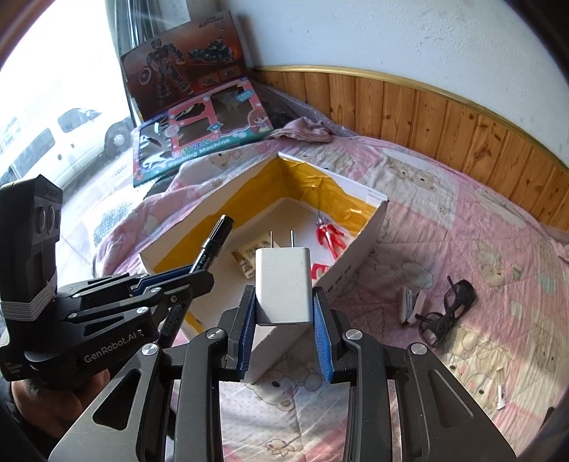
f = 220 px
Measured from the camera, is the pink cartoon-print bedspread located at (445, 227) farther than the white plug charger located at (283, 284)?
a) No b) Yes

b

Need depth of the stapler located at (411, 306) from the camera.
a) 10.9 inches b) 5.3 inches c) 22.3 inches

a

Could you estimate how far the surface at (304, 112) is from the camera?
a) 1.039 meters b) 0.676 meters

b

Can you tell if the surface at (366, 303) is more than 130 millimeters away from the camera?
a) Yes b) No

a

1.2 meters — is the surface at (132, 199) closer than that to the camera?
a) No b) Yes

b

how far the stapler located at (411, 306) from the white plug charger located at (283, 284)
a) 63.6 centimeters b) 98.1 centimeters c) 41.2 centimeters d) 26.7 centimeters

d

